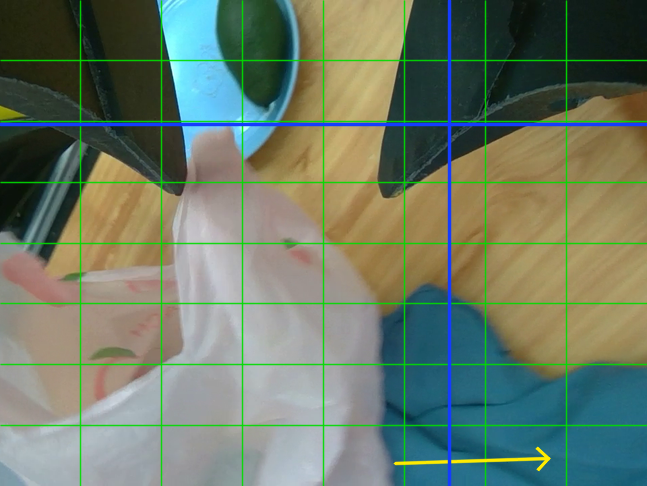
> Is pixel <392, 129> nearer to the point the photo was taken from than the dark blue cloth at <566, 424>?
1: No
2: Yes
2: Yes
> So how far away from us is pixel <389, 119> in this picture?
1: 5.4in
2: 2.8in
1: 5.4in
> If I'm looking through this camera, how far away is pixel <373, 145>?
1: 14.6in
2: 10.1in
1: 14.6in
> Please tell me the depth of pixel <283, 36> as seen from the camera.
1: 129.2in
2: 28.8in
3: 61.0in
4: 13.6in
4: 13.6in
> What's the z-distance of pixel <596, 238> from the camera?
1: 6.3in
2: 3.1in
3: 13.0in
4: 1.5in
3: 13.0in
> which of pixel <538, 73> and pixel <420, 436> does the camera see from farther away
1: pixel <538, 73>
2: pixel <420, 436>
2: pixel <420, 436>
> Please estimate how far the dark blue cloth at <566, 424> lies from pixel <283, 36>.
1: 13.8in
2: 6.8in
1: 13.8in
